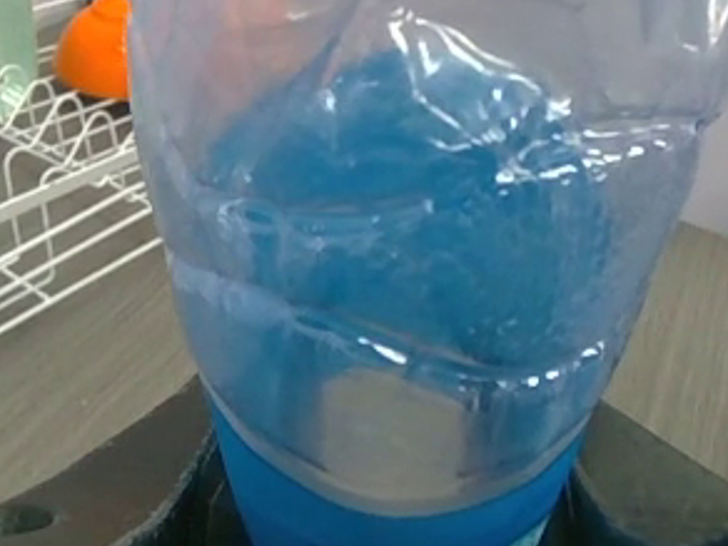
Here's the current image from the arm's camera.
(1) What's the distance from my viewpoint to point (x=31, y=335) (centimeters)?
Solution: The camera is 58.2 centimeters from point (x=31, y=335).
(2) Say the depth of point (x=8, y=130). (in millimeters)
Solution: Depth: 724 millimeters.
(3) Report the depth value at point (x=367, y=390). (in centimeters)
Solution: I'd say 7.5 centimeters.
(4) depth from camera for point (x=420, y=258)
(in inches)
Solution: 2.9 inches or so.
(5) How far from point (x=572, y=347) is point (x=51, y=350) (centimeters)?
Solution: My estimate is 53.7 centimeters.
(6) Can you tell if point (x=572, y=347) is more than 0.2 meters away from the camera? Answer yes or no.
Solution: no
